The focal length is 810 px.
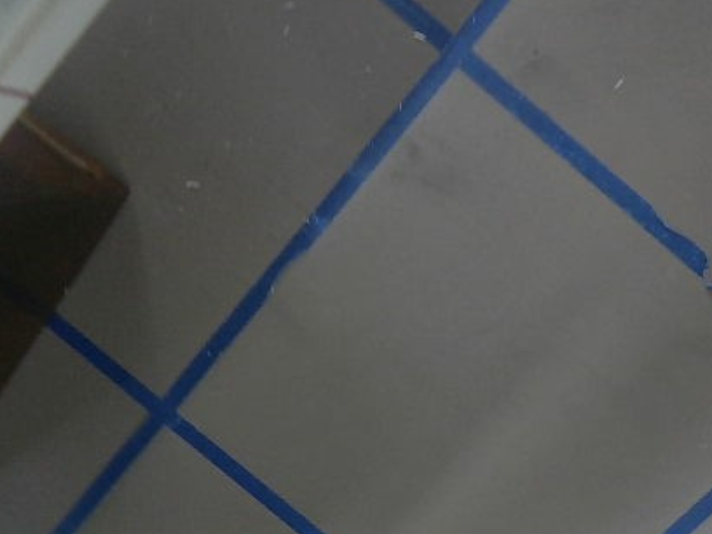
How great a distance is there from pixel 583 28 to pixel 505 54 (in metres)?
0.036

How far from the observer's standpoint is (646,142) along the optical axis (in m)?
0.361

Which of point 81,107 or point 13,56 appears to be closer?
point 13,56

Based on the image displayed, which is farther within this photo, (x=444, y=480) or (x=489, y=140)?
(x=444, y=480)

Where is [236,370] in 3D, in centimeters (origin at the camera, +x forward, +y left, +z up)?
(42.3, 6.1, -5.4)

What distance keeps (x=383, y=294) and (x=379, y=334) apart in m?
0.021

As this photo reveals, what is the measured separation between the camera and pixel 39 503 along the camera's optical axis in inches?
18.17

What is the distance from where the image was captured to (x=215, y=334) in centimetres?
42.3

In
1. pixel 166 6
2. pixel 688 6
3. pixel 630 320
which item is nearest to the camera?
pixel 688 6

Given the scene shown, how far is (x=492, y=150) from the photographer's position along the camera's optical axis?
37.7 cm

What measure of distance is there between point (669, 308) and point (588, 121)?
95 millimetres

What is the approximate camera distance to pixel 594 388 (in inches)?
15.12

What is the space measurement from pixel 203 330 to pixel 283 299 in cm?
4.7

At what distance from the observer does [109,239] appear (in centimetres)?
42.7

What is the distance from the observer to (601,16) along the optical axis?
358 millimetres

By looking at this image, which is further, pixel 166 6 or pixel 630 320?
pixel 166 6

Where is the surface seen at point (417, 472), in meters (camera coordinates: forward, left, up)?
(0.411, -0.032, -0.106)

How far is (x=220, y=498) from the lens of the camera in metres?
0.437

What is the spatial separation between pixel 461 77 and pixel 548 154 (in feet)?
0.174

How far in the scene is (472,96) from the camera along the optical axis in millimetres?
376

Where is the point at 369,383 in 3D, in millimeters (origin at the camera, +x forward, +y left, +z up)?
(409, -7, -59)

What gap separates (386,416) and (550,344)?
0.091 m

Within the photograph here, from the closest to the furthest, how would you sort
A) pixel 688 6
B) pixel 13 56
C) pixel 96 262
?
pixel 13 56 → pixel 688 6 → pixel 96 262
